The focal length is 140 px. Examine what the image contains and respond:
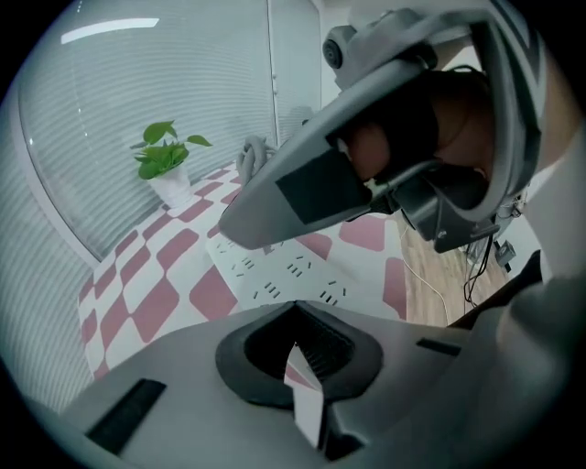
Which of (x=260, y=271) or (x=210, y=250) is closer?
(x=260, y=271)

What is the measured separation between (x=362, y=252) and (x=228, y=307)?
18.8 centimetres

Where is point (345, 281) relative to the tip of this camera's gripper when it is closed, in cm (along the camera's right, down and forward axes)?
(4.2, -0.7, 1.5)

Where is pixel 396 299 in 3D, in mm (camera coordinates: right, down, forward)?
(124, 79, 133)

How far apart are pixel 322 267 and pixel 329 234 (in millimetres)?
85

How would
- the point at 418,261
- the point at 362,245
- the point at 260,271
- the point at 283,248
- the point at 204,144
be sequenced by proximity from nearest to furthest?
the point at 260,271 < the point at 283,248 < the point at 362,245 < the point at 204,144 < the point at 418,261

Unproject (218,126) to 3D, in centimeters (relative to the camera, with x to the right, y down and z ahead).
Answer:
(-32.7, -46.4, 46.4)

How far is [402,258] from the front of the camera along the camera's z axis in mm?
172

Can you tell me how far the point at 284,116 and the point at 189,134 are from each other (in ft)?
2.41

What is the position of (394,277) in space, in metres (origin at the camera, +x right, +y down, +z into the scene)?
(0.132, 0.057, 0.154)

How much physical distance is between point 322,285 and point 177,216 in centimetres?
35.9

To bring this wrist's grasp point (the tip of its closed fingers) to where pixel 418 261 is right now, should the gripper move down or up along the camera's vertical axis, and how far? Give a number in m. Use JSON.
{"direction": "down", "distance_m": 0.204}

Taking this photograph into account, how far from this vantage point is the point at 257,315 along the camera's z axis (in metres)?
0.07

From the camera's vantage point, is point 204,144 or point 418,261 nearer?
point 204,144

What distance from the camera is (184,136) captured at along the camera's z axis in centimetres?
36.1

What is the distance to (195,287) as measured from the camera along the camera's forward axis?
0.507ft

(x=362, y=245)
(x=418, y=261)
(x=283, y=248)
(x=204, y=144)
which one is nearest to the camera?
(x=283, y=248)

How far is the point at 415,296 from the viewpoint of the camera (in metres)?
0.80

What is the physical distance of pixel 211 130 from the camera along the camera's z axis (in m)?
0.44

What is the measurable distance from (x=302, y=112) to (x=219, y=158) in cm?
99.9

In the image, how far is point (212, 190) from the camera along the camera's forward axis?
0.35 metres

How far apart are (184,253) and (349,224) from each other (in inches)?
11.24

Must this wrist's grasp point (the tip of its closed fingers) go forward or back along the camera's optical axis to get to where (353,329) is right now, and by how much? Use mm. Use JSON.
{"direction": "back", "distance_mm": 62}

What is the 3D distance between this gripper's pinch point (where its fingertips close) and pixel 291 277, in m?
0.03

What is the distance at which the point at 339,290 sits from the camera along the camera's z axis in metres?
0.12

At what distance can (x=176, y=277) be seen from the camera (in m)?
0.16

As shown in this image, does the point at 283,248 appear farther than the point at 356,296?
Yes
